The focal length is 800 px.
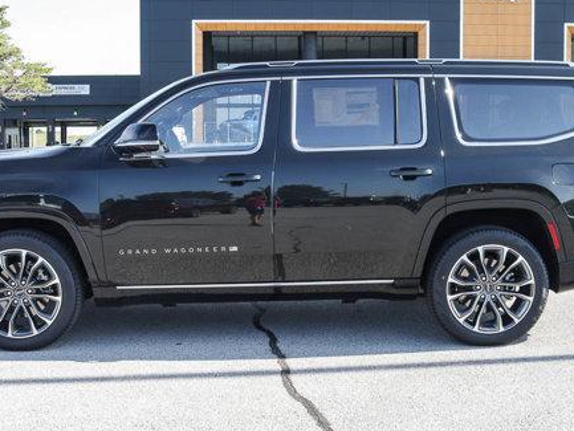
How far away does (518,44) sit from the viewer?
44012 millimetres

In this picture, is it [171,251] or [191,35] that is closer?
[171,251]

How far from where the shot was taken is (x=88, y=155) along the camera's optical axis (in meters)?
5.44

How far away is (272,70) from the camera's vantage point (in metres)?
5.68

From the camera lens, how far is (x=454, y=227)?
574cm

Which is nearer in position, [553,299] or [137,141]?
[137,141]

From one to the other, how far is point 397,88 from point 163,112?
1661 millimetres

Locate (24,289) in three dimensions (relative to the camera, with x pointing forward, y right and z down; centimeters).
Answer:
(544, -180, 51)

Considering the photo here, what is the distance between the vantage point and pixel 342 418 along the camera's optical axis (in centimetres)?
419

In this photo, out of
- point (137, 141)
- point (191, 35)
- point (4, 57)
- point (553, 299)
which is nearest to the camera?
point (137, 141)

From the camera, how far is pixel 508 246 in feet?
18.4

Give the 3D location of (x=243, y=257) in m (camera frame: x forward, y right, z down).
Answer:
(5.45, -0.30, 0.29)

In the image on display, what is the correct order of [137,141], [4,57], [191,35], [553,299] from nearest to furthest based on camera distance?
1. [137,141]
2. [553,299]
3. [191,35]
4. [4,57]

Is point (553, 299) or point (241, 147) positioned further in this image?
point (553, 299)

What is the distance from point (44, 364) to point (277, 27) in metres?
38.9

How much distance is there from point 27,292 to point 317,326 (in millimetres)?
2225

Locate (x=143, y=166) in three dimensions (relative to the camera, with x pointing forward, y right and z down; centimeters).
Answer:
(543, -98, -33)

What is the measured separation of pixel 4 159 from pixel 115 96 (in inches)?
2363

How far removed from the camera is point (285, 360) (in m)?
5.32

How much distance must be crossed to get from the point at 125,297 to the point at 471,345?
246cm

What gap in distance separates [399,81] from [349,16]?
38153 mm

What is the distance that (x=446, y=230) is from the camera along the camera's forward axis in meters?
5.74

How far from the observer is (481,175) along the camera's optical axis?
219 inches
